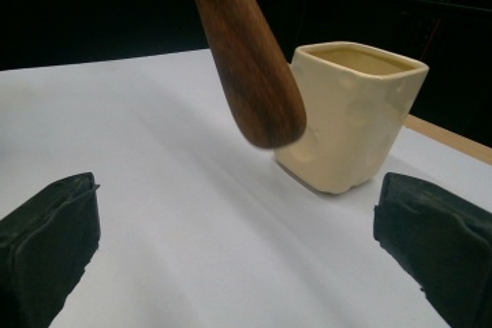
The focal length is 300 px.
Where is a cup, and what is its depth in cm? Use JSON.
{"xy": [360, 82], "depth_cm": 19.8}
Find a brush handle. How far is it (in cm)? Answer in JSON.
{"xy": [258, 85], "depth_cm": 12.2}
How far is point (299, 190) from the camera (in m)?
0.266
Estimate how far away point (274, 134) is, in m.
0.129
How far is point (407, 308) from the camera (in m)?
0.181
